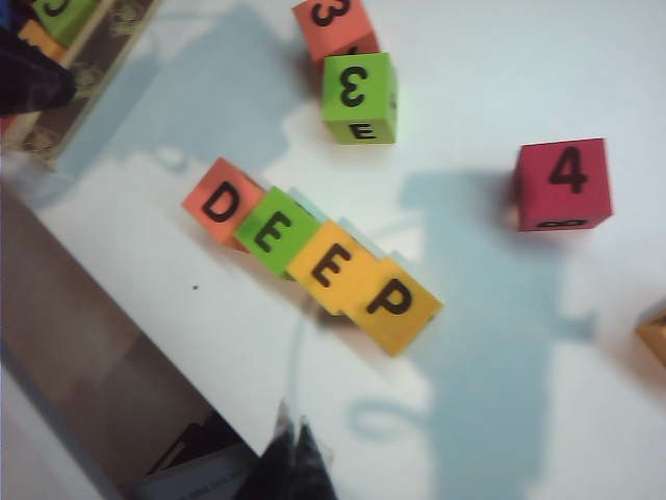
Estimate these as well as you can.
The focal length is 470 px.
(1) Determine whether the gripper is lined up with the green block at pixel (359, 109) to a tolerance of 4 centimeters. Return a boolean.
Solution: true
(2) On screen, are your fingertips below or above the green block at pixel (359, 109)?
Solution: below
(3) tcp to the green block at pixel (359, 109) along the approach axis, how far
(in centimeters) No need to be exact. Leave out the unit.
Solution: 29
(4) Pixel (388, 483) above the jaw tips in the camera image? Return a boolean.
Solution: false
